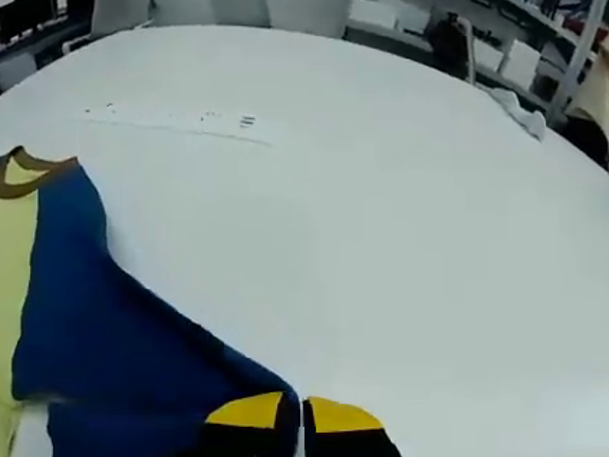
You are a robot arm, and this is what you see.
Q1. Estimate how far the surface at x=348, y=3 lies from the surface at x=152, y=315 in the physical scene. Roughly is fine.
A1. The distance separating the surface at x=152, y=315 and the surface at x=348, y=3 is roughly 1861 millimeters.

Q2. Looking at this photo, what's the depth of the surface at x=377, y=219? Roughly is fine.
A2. The picture puts the surface at x=377, y=219 at a depth of 233 millimeters.

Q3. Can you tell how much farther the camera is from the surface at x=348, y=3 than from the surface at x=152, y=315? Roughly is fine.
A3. The difference in camera distance, the surface at x=348, y=3 minus the surface at x=152, y=315, is 1233 millimeters.

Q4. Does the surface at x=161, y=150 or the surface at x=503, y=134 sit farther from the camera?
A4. Comparing the surface at x=503, y=134 and the surface at x=161, y=150, the more distant object is the surface at x=503, y=134.

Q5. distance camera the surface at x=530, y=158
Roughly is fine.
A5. The surface at x=530, y=158 lies at roughly 423 millimeters from the camera.

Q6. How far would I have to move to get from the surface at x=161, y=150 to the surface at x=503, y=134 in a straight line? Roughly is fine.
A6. Between the surface at x=161, y=150 and the surface at x=503, y=134, the distance is 559 millimeters.

